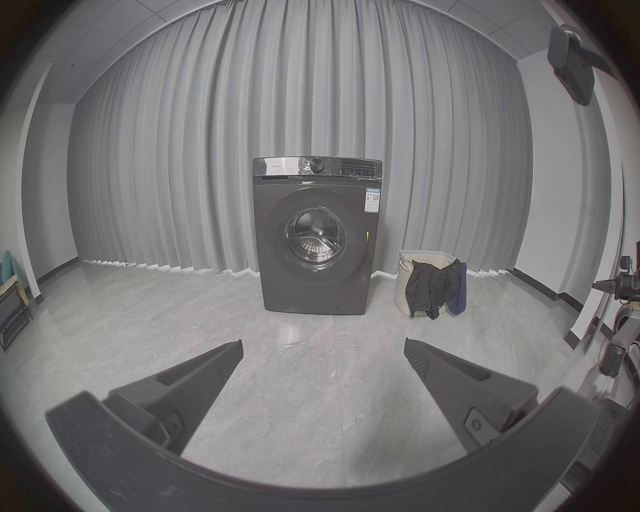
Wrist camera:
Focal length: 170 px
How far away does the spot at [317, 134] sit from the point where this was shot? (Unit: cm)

110.9

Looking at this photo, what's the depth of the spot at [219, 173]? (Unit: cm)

116.9

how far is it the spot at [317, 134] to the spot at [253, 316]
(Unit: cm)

130.5

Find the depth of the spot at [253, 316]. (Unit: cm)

94.7

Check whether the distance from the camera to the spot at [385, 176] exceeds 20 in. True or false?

true

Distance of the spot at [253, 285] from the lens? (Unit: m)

1.277

